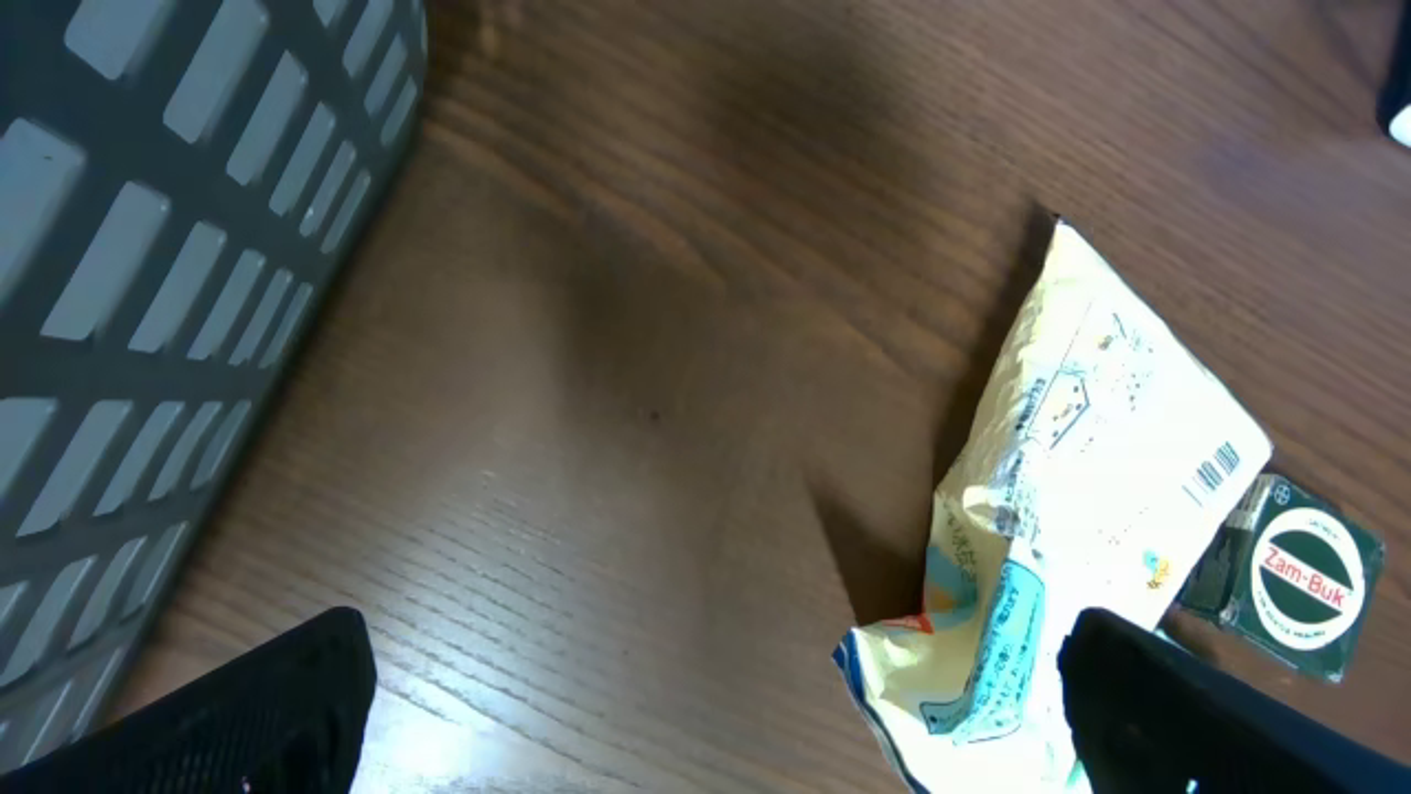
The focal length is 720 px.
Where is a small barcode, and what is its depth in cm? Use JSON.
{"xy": [1222, 464], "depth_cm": 26.5}
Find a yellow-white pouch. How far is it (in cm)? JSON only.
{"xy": [1114, 455], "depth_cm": 24.9}
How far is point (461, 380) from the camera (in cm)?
25.6
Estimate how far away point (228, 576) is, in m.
0.240
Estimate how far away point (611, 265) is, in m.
0.268
